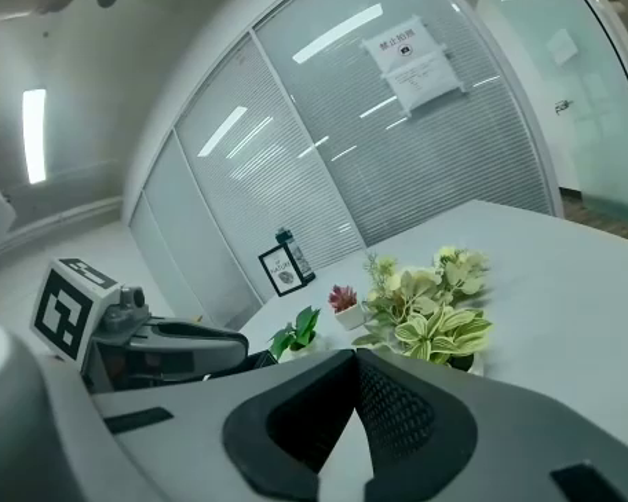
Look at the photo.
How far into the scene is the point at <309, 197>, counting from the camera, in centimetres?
Depth: 126.7 centimetres.
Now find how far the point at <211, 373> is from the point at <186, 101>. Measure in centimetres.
I'd say 217.8 centimetres.
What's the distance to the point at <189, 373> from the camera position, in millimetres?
I'd say 155 millimetres.
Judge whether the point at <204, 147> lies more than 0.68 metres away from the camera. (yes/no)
yes
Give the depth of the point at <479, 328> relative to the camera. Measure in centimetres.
I'd say 13.3 centimetres.
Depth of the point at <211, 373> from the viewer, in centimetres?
Approximately 16.7 centimetres.
